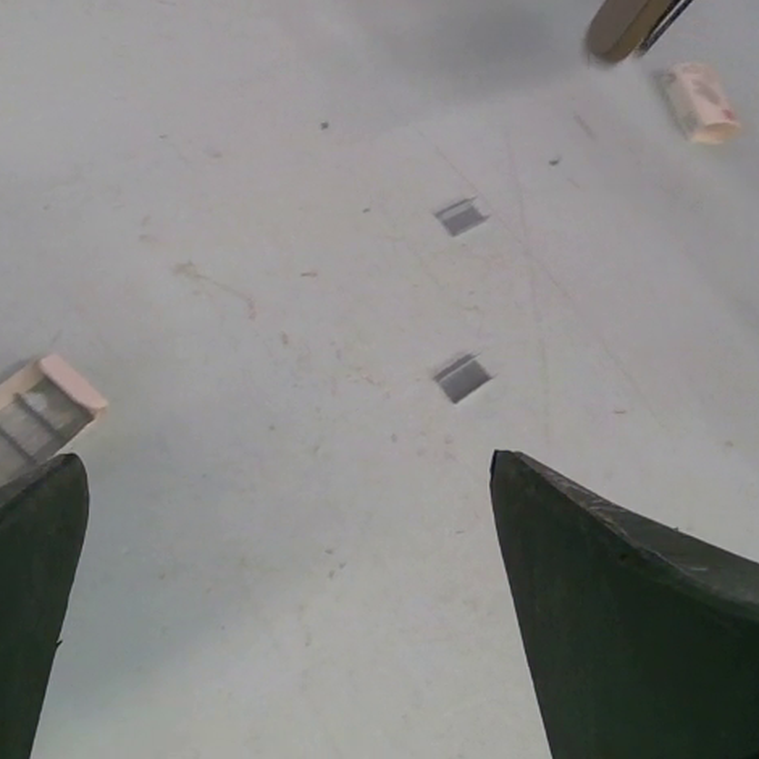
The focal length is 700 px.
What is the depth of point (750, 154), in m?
0.465
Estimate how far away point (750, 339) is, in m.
0.384
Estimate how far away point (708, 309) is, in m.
0.384
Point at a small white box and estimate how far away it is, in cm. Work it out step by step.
Position in the image: (693, 89)
Opposite edges: (681, 63), (717, 143)
Span in pixels = sqrt((717 - 681)**2 + (143 - 63)**2) = 88 px
Real span ~ 5.9 cm
Depth = focal length * real span / span in pixels = 700 * 5.9 / 88 = 46.9 cm
